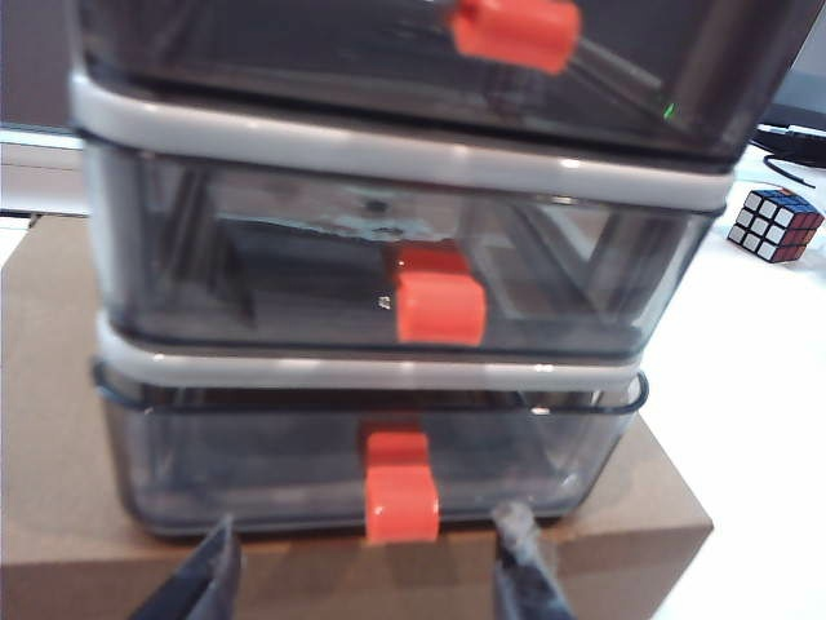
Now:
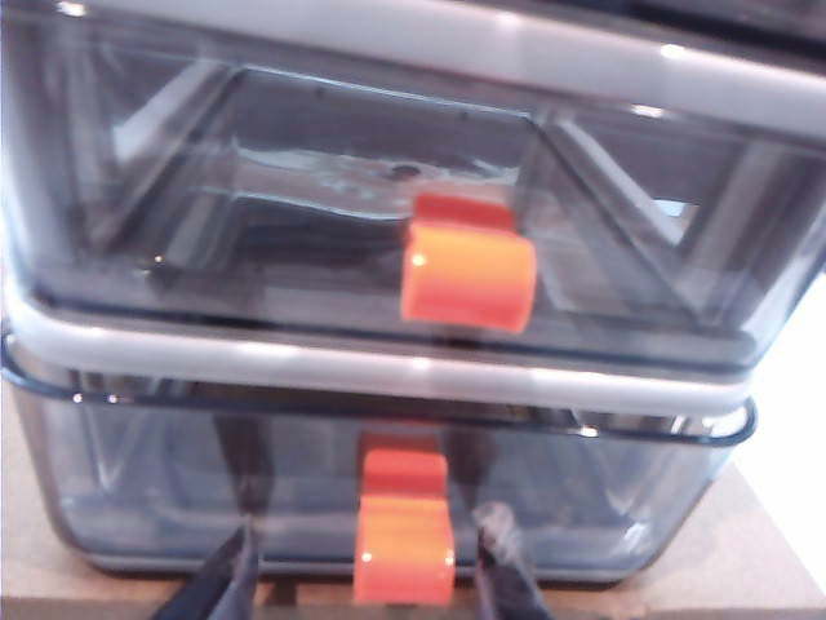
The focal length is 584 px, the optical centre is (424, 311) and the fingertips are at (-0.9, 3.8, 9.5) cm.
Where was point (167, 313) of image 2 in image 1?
[223, 341]
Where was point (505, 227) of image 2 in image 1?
[462, 271]
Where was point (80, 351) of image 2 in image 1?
[160, 373]
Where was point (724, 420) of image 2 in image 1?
[626, 391]
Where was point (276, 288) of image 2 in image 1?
[304, 321]
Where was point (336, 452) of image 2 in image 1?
[344, 436]
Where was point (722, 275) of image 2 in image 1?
[618, 290]
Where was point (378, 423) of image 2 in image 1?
[376, 413]
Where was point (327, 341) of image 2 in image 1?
[340, 356]
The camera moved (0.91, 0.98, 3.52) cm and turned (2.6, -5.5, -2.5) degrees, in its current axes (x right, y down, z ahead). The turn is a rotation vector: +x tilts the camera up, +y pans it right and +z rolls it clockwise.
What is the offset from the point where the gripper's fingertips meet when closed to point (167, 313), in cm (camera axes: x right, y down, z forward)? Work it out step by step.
Same point in image 1: (223, 341)
Lens distortion: small
Corrected for the turn = (223, 341) rotated by (-2.6, 5.5, 2.5) degrees = (282, 359)
Shift in x = 282 − 167 = 115 px
Pixels from centre = 282 − 424 = -142 px
Depth = (focal length × move right − pixels from centre × move ahead) / shift = (584 × 0.91 − (-142) × 3.52) / 115 = (531.44 − (-499.84)) / 115 = 1031.28 / 115 = 9.0 cm
Right of the camera = (x − centre x) × depth / focal length = (167 − 424) × 9.0 / 584 = -4.0 cm
Down from the camera = (y − centre y) × depth / focal length = (313 − 311) × 9.0 / 584 = 0.0 cm
From the fingertips = (right, down, depth) − fingertips = (-4.0, 0.0, 9.0) − (-0.9, 3.8, 9.5) = (-3.1, -3.8, -0.5) cm
Would closing now pinch that exact spot? no
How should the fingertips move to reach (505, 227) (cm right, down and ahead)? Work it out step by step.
Same point in image 1: (462, 271)
Lens distortion: small
Corrected for the turn = (462, 271) rotated by (-2.6, 5.5, 2.5) degrees = (520, 300)
Shift in y = 300 − 227 = 73 px
Pixels from centre = 300 − 311 = -11 px
Depth = (focal length × move down − pixels from centre × move ahead) / shift = (584 × 0.98 − (-11) × 3.52) / 73 = (572.32 − (-38.72)) / 73 = 611.04 / 73 = 8.4 cm
Right of the camera = (x − centre x) × depth / focal length = (505 − 424) × 8.4 / 584 = 1.2 cm
Down from the camera = (y − centre y) × depth / focal length = (227 − 311) × 8.4 / 584 = -1.2 cm
From the fingertips = (right, down, depth) − fingertips = (1.2, -1.2, 8.4) − (-0.9, 3.8, 9.5) = (2.1, -5.0, -1.1) cm
Would closing now pinch that exact spot? no
